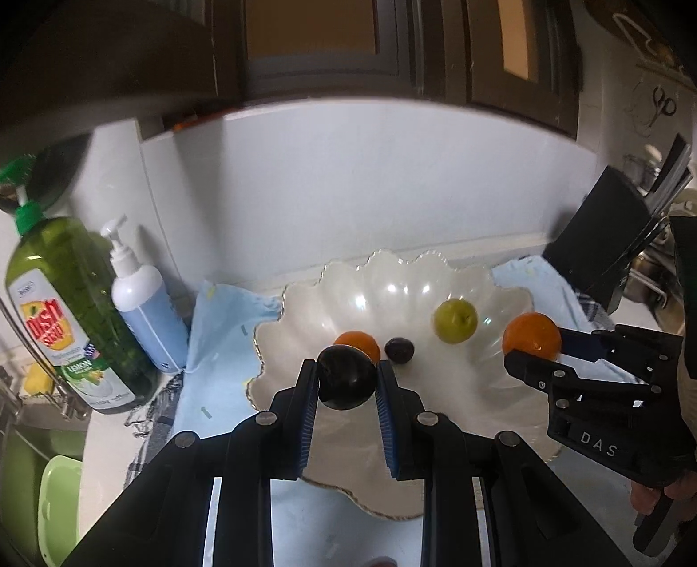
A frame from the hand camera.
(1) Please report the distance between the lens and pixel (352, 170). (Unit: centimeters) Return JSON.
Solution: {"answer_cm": 27.2}
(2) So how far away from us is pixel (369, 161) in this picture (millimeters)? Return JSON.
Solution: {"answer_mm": 271}
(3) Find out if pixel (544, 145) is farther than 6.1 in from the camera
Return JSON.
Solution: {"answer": true}
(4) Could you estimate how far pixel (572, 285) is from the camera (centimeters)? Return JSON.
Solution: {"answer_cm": 34.9}
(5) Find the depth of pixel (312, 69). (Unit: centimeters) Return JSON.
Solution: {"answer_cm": 30.8}
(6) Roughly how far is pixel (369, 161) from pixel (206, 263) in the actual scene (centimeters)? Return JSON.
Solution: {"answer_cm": 21.1}
